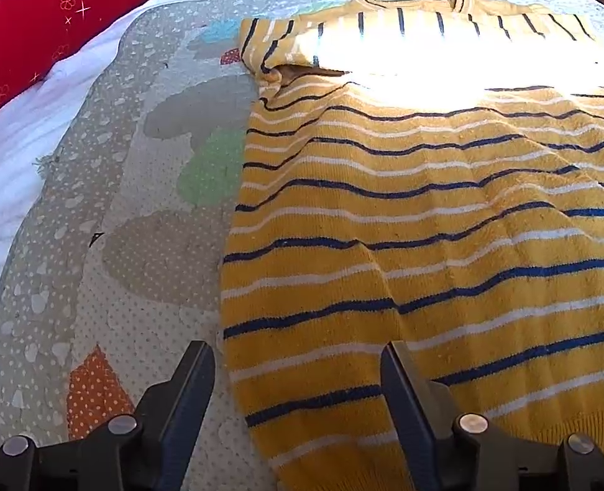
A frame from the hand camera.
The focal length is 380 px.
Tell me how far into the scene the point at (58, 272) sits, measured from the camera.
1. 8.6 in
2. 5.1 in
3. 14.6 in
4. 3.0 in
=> 1. 8.6 in
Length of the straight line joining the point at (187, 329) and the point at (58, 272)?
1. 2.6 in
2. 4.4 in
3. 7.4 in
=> 2. 4.4 in
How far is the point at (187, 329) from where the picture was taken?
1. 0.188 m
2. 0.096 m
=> 1. 0.188 m
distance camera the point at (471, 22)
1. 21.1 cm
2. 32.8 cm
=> 2. 32.8 cm
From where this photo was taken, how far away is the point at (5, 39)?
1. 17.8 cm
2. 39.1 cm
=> 2. 39.1 cm
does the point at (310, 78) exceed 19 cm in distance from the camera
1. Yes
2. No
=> 1. Yes
